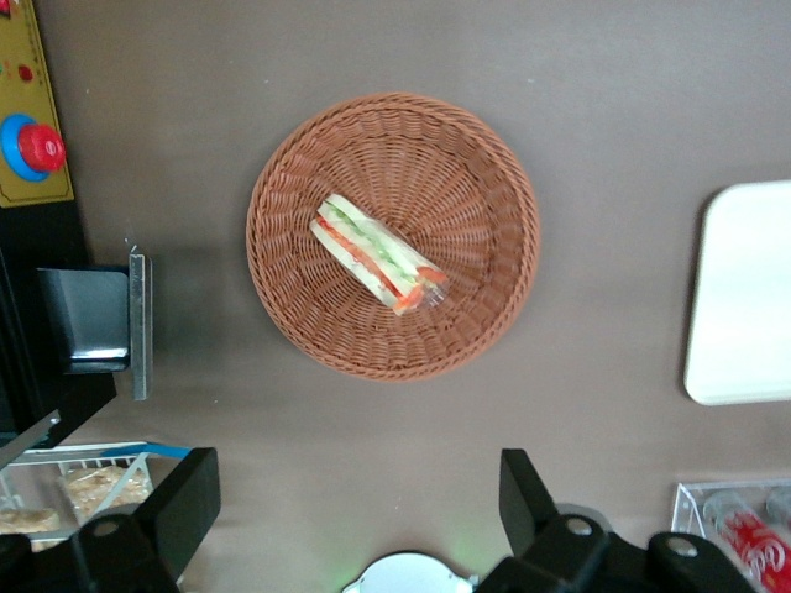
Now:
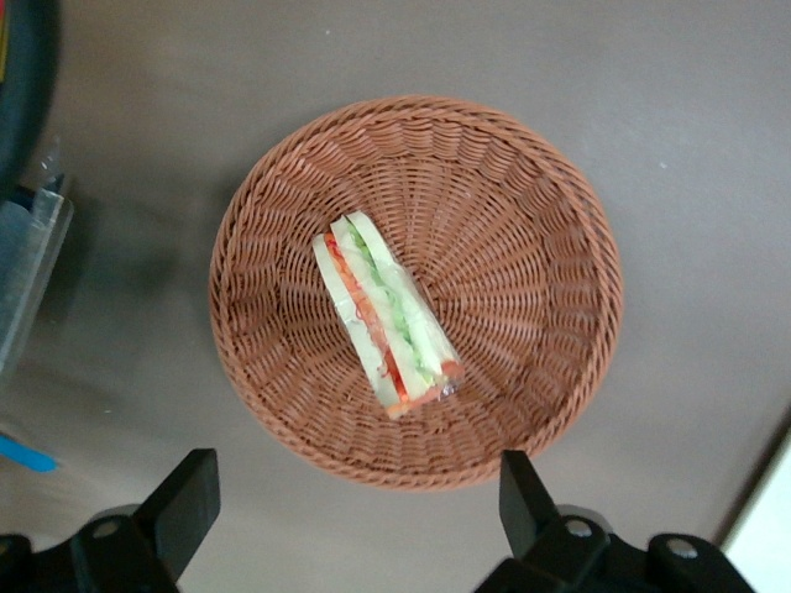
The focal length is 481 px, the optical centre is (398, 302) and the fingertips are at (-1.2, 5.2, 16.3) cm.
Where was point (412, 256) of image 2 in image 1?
[380, 210]
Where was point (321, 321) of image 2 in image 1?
[337, 280]
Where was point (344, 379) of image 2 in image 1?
[368, 316]
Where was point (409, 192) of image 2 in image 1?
[362, 167]
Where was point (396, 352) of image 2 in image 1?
[386, 272]
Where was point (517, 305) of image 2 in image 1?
[466, 218]
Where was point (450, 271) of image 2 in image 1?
[410, 211]
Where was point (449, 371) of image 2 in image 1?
[425, 273]
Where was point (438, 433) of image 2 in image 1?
[447, 328]
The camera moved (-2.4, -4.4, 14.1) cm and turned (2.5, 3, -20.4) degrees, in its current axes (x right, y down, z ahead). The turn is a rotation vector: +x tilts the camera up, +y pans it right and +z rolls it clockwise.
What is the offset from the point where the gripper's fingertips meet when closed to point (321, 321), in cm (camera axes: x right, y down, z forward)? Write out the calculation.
In image 1: (337, 280)
Lens distortion: small
Without the rotation = (337, 280) rotated by (-2.5, -3, 20.4) degrees = (320, 276)
Shift in y = 276 - 321 = -45 px
Pixels from centre = 276 - 302 = -26 px
Depth = (focal length × move down - pixels from centre × move ahead) / shift = (481 × (-4.4) - (-26) × 14.1) / (-45) = (-2116.4 - (-366.6)) / (-45) = -1749.8 / (-45) = 38.9 cm
Right of the camera = (x - centre x) × depth / focal length = (321 - 398) × 38.9 / 481 = -6.2 cm
Down from the camera = (y - centre y) × depth / focal length = (321 - 302) × 38.9 / 481 = 1.5 cm
Offset = (right, down, depth) - fingertips = (-6.2, 1.5, 38.9) - (-1.2, 5.2, 16.3) = (-5.0, -3.7, 22.6) cm
Between the fingers? no
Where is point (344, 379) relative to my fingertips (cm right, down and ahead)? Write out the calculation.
In image 1: (368, 316)
Lens distortion: small
Without the rotation = (368, 316) rotated by (-2.5, -3, 20.4) degrees = (336, 321)
Shift in y = 321 - 379 = -58 px
Pixels from centre = 321 - 302 = 19 px
Depth = (focal length × move down - pixels from centre × move ahead) / shift = (481 × (-4.4) - 19 × 14.1) / (-58) = (-2116.4 - 267.9) / (-58) = -2384.3 / (-58) = 41.1 cm
Right of the camera = (x - centre x) × depth / focal length = (344 - 398) × 41.1 / 481 = -4.6 cm
Down from the camera = (y - centre y) × depth / focal length = (379 - 302) × 41.1 / 481 = 6.6 cm
Offset = (right, down, depth) - fingertips = (-4.6, 6.6, 41.1) - (-1.2, 5.2, 16.3) = (-3.4, 1.4, 24.8) cm
Between the fingers? no
